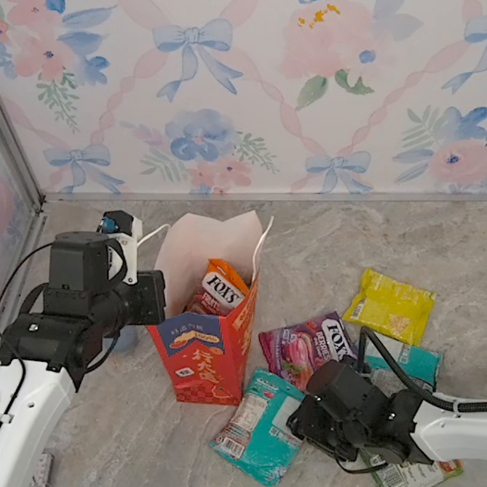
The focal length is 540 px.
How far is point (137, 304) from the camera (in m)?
0.678
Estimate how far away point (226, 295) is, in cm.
86.5
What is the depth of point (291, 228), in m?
1.180
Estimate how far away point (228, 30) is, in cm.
97.1
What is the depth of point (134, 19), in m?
0.954
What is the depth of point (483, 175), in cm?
122.7
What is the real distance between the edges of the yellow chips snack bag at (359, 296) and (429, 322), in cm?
13.9
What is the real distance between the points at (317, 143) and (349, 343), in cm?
43.8
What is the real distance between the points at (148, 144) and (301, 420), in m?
0.671
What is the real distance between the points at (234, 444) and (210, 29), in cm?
71.1
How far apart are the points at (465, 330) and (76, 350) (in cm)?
74.2
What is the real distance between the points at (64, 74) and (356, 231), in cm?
66.5
